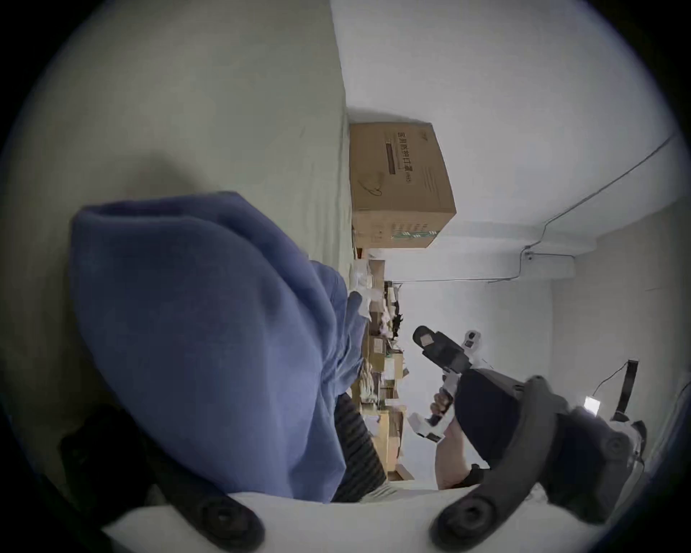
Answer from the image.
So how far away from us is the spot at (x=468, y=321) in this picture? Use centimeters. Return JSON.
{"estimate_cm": 313.5}
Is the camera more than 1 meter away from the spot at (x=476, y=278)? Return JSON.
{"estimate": true}
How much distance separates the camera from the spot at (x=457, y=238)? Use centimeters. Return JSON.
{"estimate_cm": 242.1}
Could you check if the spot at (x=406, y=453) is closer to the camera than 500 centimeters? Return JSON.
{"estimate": true}
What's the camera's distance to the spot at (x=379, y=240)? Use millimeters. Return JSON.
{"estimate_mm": 1198}
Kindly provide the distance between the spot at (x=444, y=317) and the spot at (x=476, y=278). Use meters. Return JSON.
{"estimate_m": 0.878}
